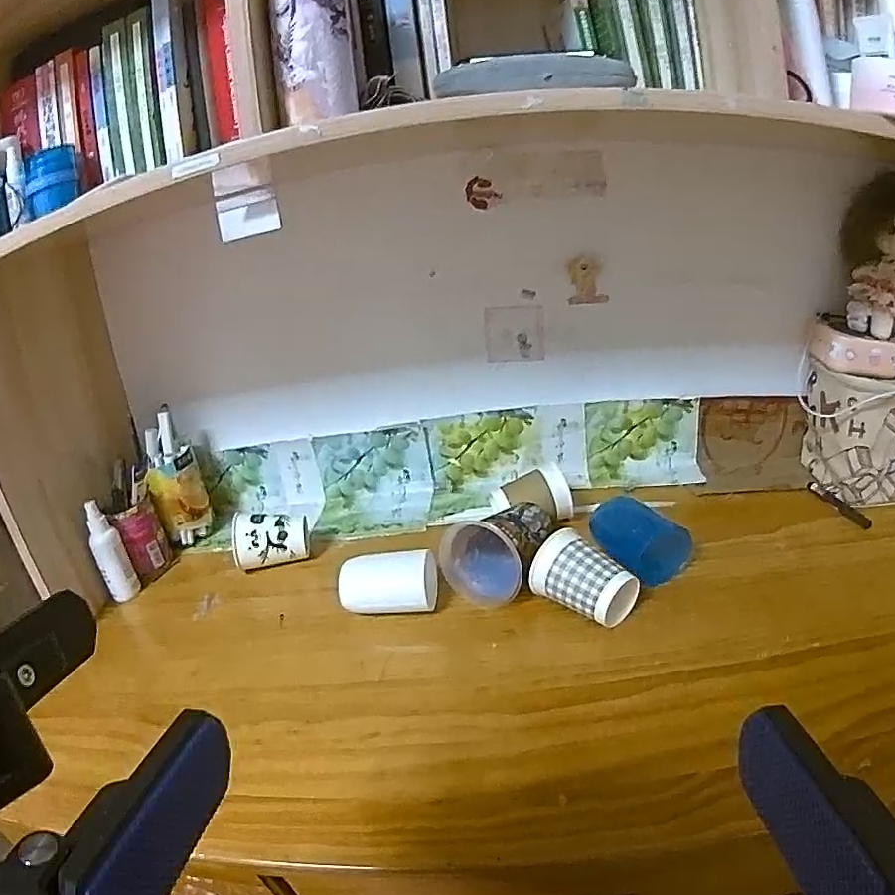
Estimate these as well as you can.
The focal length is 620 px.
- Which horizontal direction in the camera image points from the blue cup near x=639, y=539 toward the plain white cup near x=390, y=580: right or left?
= left
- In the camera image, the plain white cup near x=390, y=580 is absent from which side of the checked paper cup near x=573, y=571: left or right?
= right
